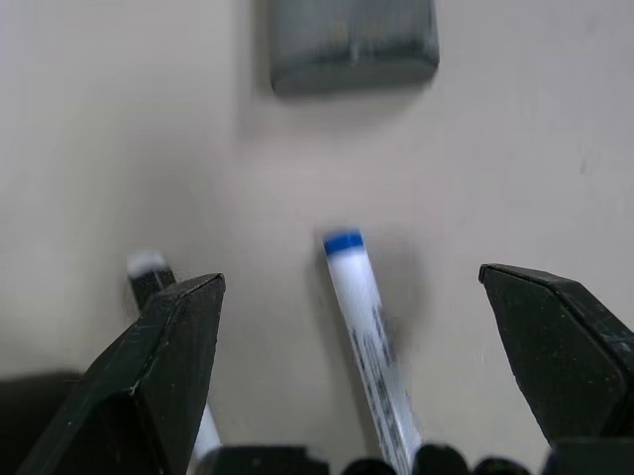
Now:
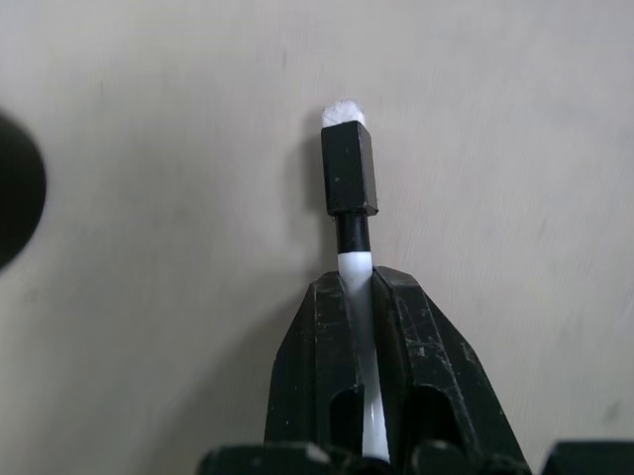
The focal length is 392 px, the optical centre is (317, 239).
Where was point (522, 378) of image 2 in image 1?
out of view
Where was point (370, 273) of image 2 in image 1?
on the gripper
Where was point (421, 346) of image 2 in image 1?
on the gripper
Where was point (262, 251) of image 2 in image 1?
out of view
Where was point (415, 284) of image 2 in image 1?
on the gripper
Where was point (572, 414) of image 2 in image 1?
out of view
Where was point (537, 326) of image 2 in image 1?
out of view
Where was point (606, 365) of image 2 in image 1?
out of view
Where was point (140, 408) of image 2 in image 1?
out of view
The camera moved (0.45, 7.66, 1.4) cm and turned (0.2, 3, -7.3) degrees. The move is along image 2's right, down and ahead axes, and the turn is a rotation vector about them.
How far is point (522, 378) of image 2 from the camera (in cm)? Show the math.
In image 1: out of view, so can't triangulate
Depth by eye ≈ 10.0 cm
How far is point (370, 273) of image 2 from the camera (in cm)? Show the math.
In image 1: it moves with the camera, so can't triangulate
Depth by eye ≈ 9.6 cm
